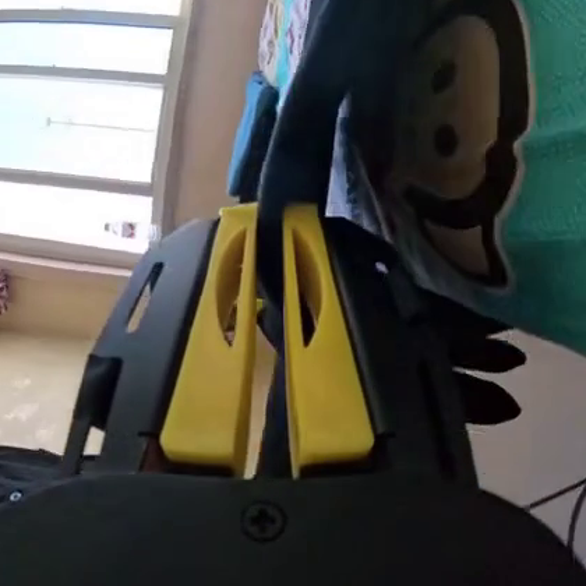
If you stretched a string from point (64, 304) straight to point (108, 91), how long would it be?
3.3 ft
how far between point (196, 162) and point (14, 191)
3.1 ft
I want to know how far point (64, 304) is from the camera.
5.1 ft
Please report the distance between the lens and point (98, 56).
4.7 ft
